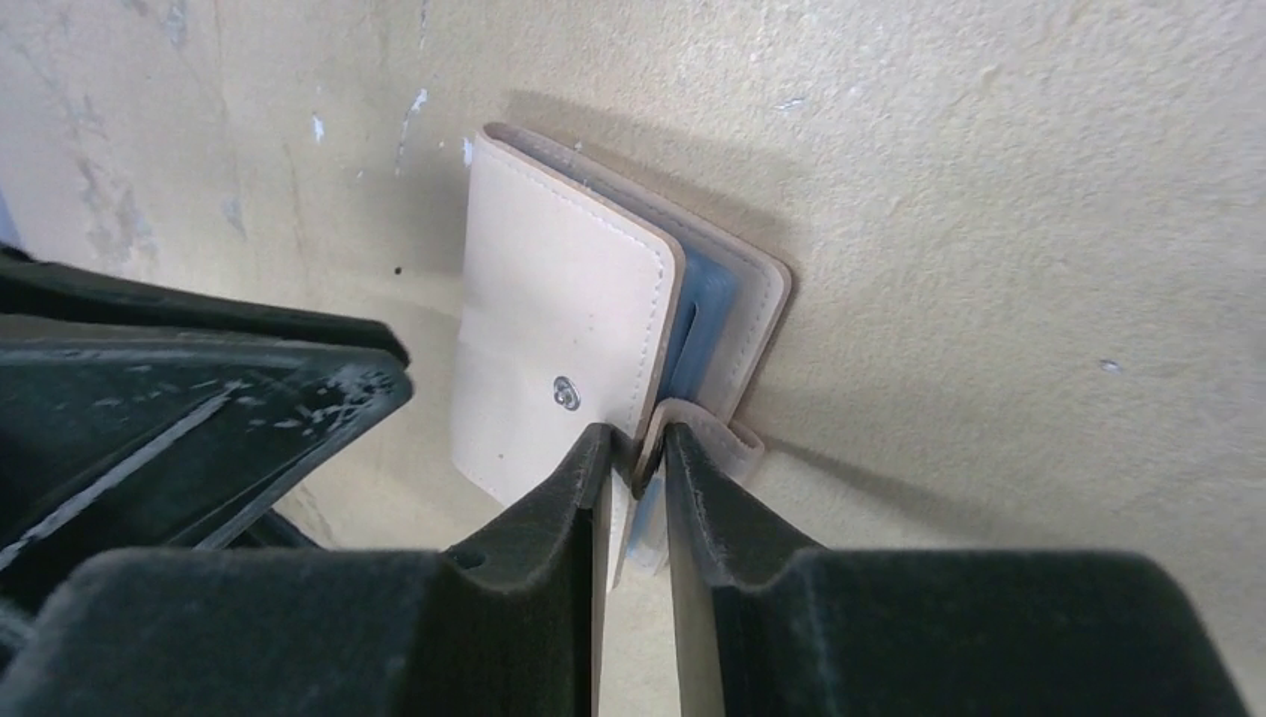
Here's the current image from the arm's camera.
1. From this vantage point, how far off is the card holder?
~13.5 cm
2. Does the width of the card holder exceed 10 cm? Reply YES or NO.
NO
